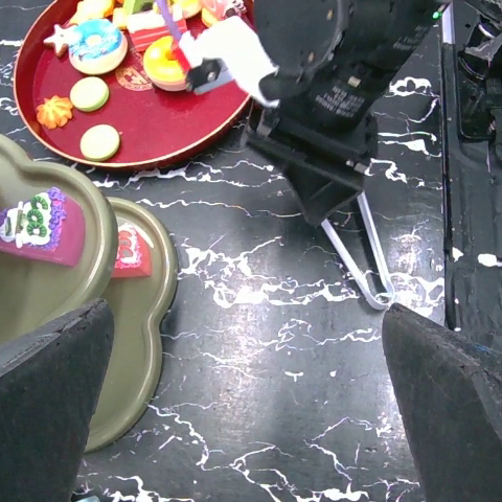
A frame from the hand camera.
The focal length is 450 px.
Looking down the gripper's axis, how far ahead of the tips is the pink cake slice at <35, 230> (centimetres)? Leave out the unit.
=> 11.8
Looking down the gripper's axis, how far ahead of the tips is the round red tray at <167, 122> (centimetres)? Leave out the unit.
=> 35.8
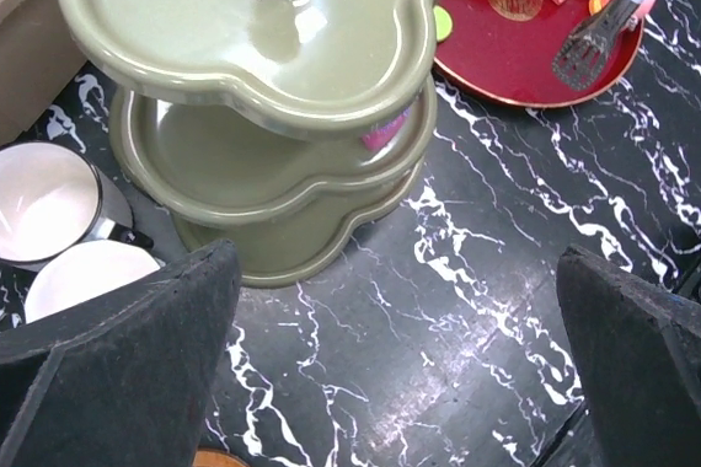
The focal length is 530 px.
Looking down the gripper's axis, how far ahead of the tips is the white mug at <101, 266> (centimetres)? Leave out the unit.
=> 9.6
